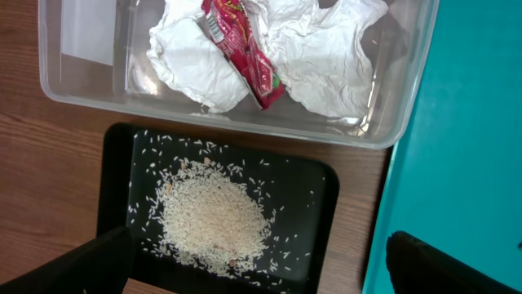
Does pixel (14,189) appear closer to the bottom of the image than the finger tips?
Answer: no
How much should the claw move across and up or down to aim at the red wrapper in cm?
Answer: left 3.5 centimeters and up 7.3 centimeters
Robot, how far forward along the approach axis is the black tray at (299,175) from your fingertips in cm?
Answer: 18.7 centimeters
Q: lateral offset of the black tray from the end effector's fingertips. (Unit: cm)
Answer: right 4.3 centimeters
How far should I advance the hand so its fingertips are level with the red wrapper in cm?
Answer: 22.7 centimeters
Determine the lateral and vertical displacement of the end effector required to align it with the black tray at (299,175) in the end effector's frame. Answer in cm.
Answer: right 4.3 centimeters and down 9.0 centimeters
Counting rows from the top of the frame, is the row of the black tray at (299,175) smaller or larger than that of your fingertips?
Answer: smaller
